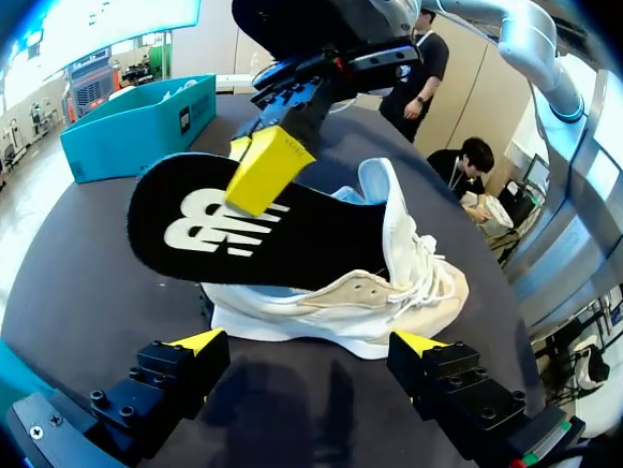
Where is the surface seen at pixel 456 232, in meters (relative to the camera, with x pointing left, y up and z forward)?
(-0.283, 0.007, 0.380)

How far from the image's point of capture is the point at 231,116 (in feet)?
1.950

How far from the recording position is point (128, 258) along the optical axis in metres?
0.227

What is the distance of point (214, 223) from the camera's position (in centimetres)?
9.8

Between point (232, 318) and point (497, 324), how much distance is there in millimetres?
378

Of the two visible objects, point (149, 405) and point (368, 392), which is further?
point (368, 392)

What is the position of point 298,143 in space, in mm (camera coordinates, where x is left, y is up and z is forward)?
(6, 40, 93)

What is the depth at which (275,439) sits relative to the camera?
134 mm

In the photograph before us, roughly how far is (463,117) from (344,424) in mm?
2721

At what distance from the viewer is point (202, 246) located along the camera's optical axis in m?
0.100

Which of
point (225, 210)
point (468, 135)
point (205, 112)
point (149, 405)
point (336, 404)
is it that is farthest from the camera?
point (468, 135)

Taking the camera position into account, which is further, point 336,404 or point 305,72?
point 336,404

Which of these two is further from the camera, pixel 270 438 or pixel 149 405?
pixel 270 438

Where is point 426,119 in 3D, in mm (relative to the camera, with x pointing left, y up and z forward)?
(-1168, 1185, 1897)

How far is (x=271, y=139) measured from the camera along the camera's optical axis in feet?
0.288

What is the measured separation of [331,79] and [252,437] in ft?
0.872

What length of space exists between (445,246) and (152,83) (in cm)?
88.8

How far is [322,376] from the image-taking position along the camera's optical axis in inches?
7.24

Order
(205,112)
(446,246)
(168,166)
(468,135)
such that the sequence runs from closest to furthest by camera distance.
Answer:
(168,166) → (446,246) → (205,112) → (468,135)

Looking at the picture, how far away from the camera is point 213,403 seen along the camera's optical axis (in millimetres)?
147

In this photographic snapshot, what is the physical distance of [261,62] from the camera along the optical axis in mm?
1595

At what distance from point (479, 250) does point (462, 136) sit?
7.871 ft

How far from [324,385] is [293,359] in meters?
0.040
